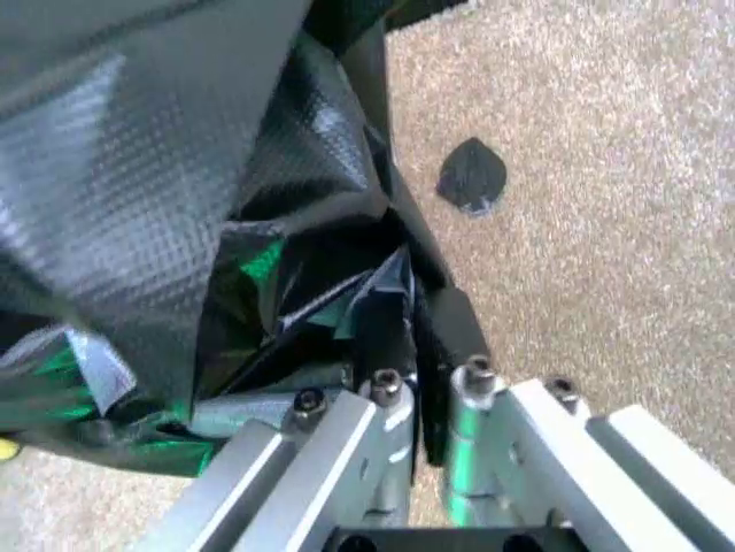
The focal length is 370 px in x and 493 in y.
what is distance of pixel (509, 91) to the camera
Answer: about 15.2 inches
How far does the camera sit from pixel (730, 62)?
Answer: about 13.0 inches
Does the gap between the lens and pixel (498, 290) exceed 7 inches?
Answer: yes
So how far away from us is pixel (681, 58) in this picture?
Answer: about 13.6 inches
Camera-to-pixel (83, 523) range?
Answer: about 15.1 inches
